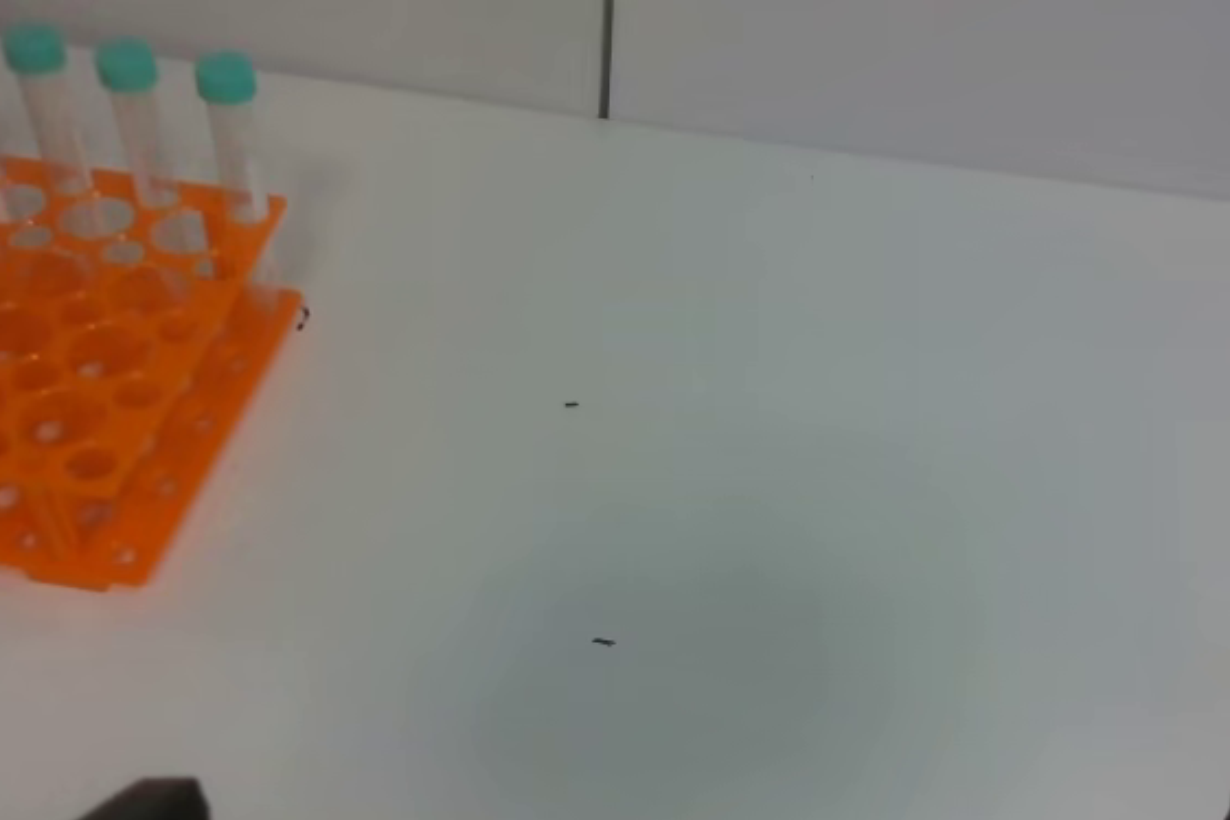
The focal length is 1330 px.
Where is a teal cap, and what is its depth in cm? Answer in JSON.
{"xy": [226, 71], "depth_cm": 52.9}
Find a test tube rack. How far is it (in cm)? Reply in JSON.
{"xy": [119, 349], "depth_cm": 49.0}
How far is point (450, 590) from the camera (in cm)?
48.7
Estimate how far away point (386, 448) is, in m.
0.534
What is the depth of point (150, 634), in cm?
46.3
